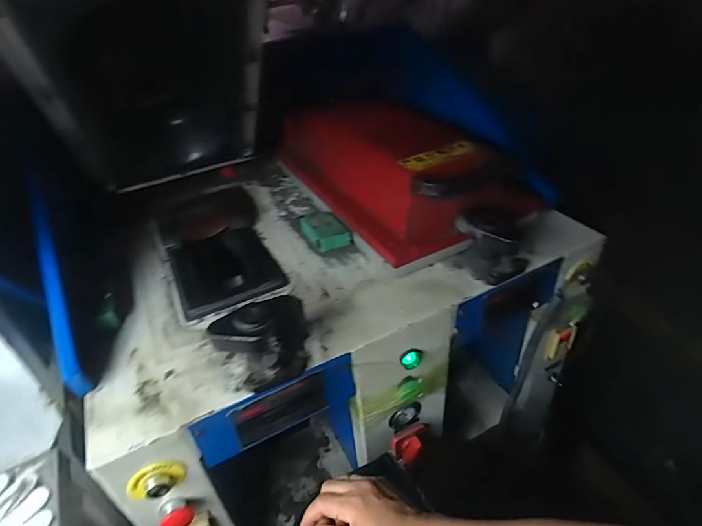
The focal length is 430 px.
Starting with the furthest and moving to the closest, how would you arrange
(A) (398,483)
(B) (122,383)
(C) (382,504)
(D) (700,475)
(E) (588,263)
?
(D) (700,475), (E) (588,263), (A) (398,483), (B) (122,383), (C) (382,504)

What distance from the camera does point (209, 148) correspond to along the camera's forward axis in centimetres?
81.2

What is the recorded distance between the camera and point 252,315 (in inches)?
19.29

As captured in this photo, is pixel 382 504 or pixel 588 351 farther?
pixel 588 351

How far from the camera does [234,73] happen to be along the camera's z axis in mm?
648

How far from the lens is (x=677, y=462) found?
1.238m

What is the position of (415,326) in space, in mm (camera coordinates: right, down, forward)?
(86, 85, 569)

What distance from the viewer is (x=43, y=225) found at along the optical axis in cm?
56.9

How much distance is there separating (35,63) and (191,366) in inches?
15.28

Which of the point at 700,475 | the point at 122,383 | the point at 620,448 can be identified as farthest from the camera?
the point at 620,448

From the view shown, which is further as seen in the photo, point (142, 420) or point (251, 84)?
point (251, 84)

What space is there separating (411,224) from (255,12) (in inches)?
13.34

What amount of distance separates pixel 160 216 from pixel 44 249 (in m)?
0.238

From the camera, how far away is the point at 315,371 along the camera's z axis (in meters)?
0.524

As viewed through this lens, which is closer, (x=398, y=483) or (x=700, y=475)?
(x=398, y=483)

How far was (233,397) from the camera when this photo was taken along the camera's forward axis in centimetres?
48.9

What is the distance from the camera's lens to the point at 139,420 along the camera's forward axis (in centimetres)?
47.8

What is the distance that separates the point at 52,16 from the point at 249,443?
529mm

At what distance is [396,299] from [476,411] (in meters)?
0.407

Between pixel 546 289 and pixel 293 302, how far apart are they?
1.365ft

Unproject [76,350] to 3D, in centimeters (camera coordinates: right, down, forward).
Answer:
(-32.5, 10.4, 50.5)

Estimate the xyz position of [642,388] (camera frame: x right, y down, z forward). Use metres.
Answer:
(0.882, 0.379, 1.291)

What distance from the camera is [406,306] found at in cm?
59.3
